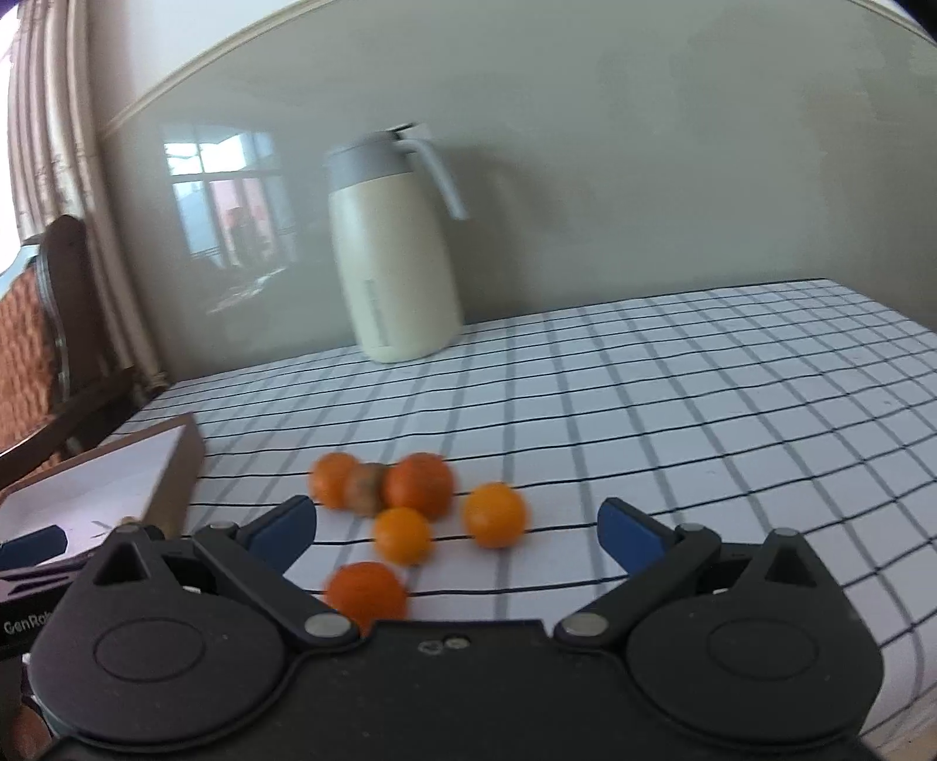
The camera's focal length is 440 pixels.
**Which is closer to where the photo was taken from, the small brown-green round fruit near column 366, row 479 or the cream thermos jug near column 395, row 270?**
the small brown-green round fruit

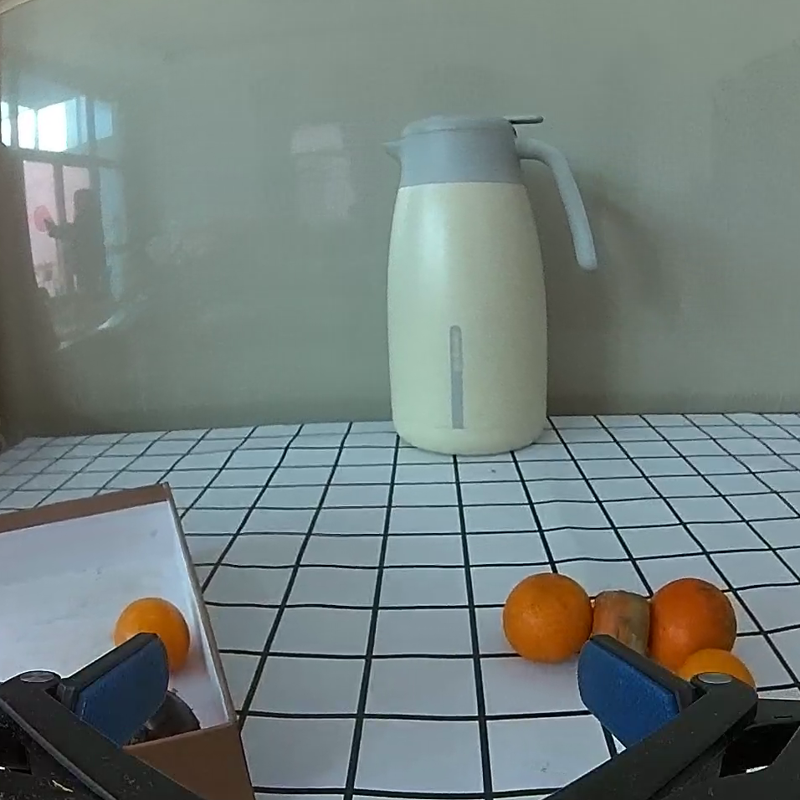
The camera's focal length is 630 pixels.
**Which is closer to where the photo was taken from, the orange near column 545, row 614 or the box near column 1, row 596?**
the orange

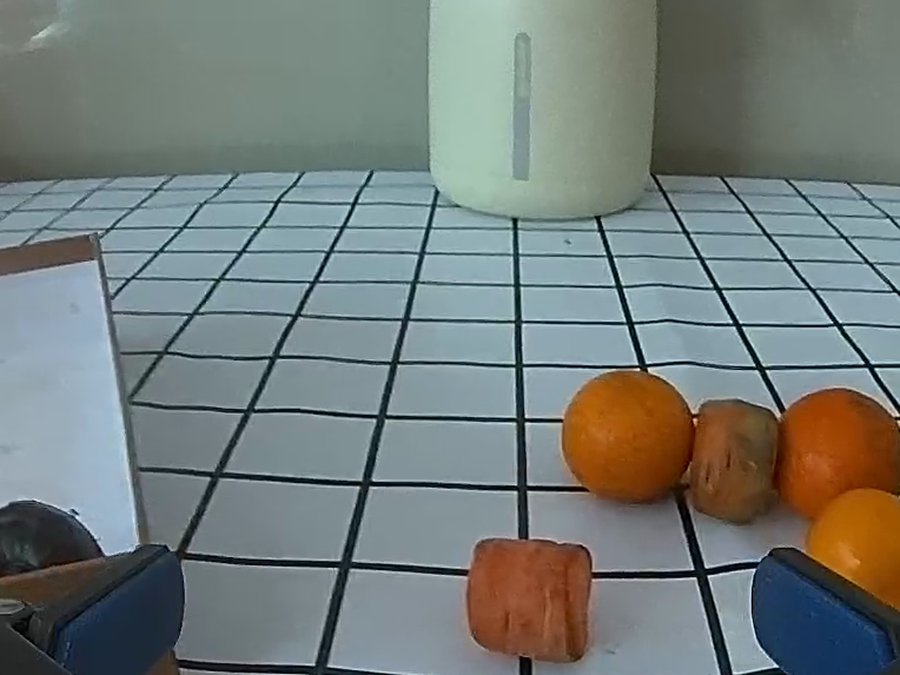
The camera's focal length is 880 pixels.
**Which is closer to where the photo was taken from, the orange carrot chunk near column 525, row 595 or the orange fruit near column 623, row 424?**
the orange carrot chunk

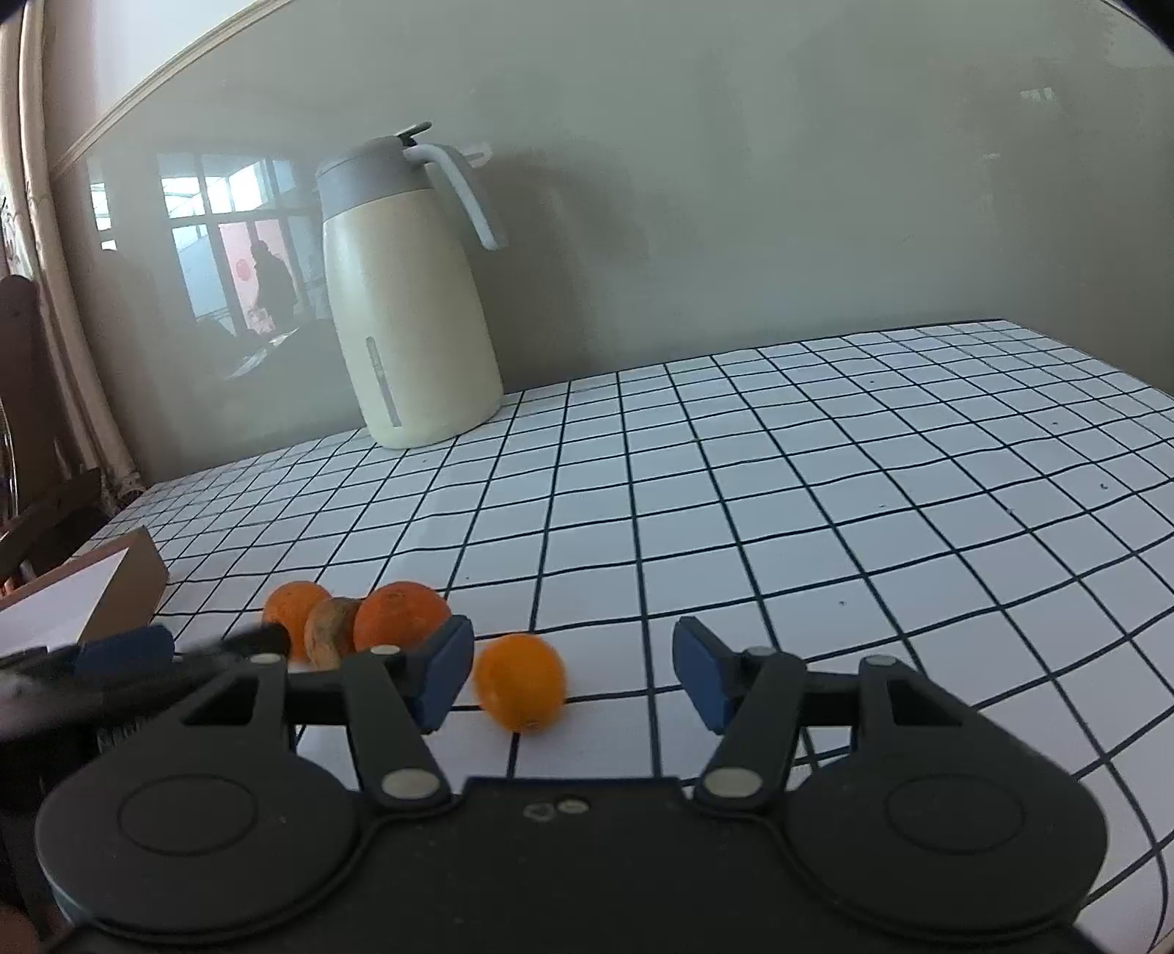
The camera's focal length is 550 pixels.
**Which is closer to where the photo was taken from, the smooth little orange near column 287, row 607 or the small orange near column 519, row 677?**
the small orange

